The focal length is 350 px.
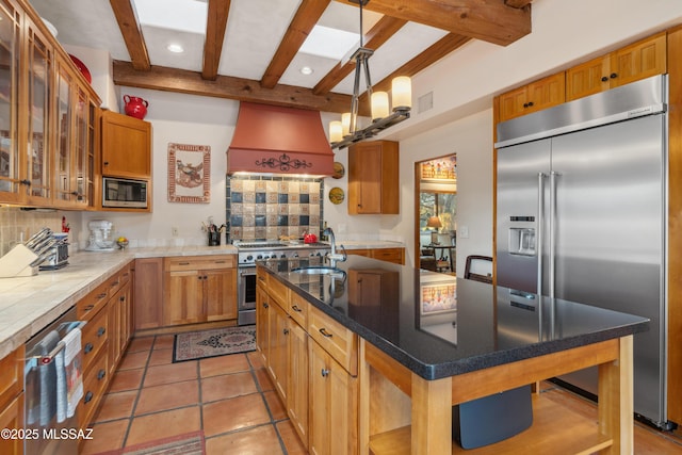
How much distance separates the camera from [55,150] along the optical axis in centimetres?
227

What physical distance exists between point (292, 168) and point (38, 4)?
2713 millimetres

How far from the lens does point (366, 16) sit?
3043mm

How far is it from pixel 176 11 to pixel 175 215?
2.38 metres

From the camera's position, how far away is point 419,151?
15.9 feet

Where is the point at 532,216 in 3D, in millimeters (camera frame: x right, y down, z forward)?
(1507, -84, 2744)

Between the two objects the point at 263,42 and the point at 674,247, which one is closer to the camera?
the point at 674,247

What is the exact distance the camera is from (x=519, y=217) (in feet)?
9.34

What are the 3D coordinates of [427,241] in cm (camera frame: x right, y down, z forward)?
(184, 29, 737)

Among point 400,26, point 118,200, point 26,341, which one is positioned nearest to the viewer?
point 26,341

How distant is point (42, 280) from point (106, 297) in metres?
0.46

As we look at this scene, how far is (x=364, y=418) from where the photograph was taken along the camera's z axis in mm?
1210

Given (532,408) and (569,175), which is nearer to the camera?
(532,408)

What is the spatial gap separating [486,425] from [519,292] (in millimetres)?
700

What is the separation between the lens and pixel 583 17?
7.90 feet

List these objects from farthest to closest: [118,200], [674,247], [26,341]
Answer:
[118,200]
[674,247]
[26,341]

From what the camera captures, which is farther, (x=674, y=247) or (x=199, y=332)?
(x=199, y=332)

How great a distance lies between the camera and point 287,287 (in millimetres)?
2070

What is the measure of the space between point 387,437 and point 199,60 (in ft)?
13.2

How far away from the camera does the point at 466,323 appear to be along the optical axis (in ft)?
3.90

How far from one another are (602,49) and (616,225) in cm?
117

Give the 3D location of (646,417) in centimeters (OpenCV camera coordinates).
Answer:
(186, 115, 212)

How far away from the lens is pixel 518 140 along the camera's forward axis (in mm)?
2852
